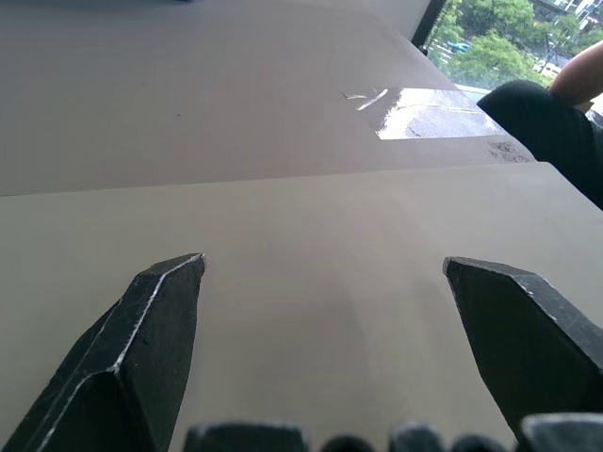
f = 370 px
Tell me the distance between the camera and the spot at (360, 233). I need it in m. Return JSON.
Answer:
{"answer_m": 0.153}
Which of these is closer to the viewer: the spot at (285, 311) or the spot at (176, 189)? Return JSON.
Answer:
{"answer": "spot at (285, 311)"}
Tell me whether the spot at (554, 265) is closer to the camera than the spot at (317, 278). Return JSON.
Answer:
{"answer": false}
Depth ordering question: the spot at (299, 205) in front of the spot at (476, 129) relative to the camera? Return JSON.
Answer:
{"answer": true}
